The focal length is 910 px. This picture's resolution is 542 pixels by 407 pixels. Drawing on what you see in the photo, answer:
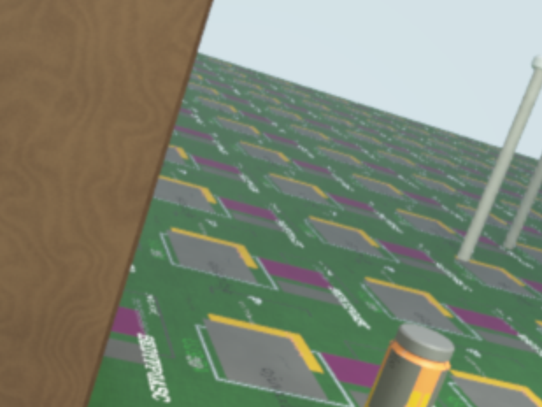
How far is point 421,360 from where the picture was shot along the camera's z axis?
84.1 cm

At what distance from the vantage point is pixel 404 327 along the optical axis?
2.840 feet

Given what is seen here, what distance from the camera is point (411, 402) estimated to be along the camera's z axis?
84.6 cm

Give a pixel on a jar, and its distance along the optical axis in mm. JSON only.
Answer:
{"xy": [400, 400], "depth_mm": 847}

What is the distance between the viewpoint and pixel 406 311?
146.3cm

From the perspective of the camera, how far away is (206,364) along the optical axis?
99.0cm

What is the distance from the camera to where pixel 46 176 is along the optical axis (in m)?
0.57
